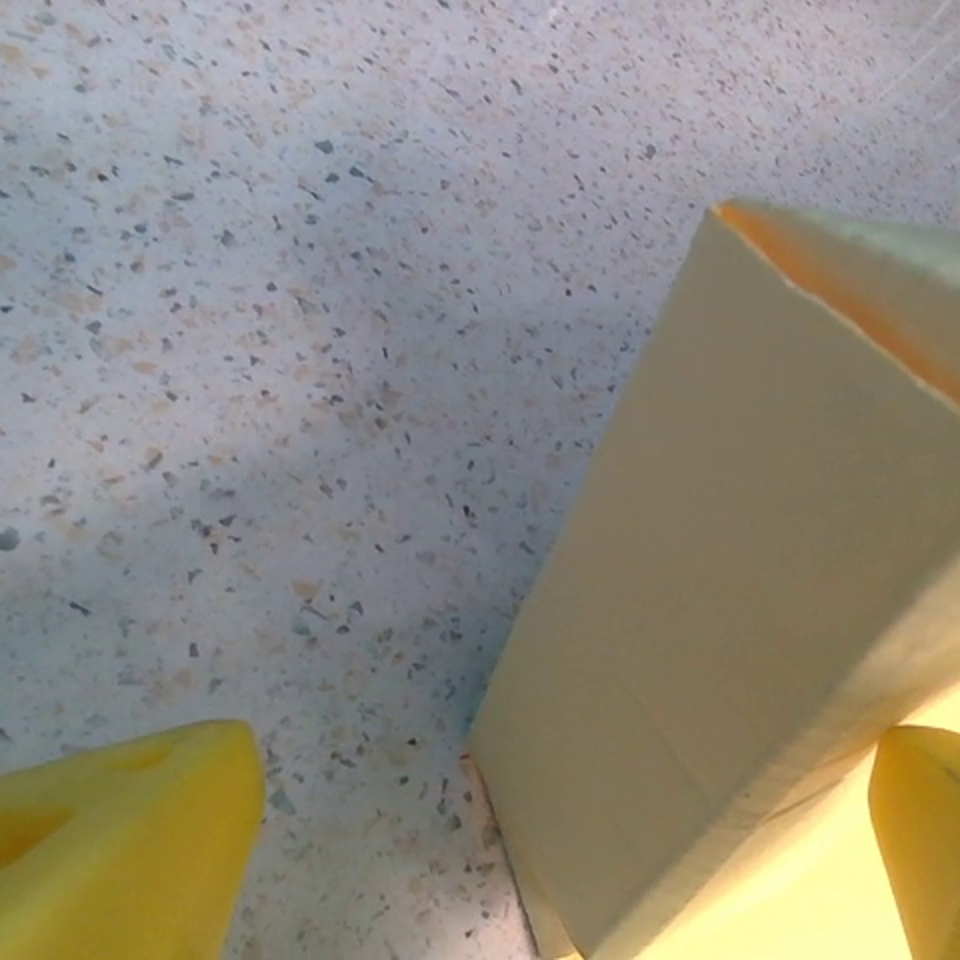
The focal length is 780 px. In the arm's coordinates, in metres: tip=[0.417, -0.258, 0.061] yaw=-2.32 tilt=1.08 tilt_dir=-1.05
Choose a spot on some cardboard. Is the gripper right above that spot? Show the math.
Cardboard: pixel (815, 535)
Where the gripper would land: (423, 809)
Gap right in the image ≈ 0.003 m
Gap up in the image ≈ 0.014 m
Image right, in the arm's axes = (cos(yaw), sin(yaw)) = (cos(-2.32), sin(-2.32)) = (-0.681, -0.732)
Image up, in the arm's axes = (-sin(yaw), cos(yaw)) = (0.732, -0.681)
Move = gap right * image right + gap up * image up = 0.003 * (-0.681, -0.732) + 0.014 * (0.732, -0.681) = (0.008, -0.012) m
Target = tip + move = (0.417, -0.258) + (0.008, -0.012) = (0.425, -0.270) m
Distance to move = sqrt(0.008^2 + (-0.012)^2) = 0.014 m
Lined up (within 0.02 m)? 0.014 < 0.02, so yes
